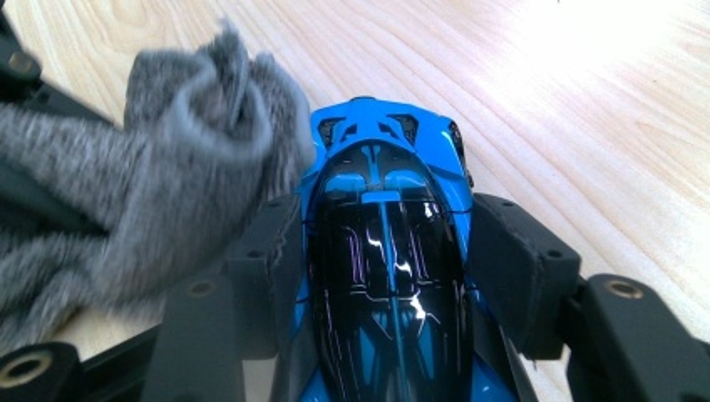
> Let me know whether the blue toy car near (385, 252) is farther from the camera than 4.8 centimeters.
Yes
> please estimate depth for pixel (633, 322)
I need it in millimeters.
Approx. 55 millimeters
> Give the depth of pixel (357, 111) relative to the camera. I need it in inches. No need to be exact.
Approx. 6 inches
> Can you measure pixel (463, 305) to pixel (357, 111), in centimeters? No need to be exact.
Approx. 9 centimeters
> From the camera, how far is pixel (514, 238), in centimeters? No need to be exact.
Approx. 7 centimeters
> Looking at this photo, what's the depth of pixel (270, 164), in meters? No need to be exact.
Approx. 0.12 meters
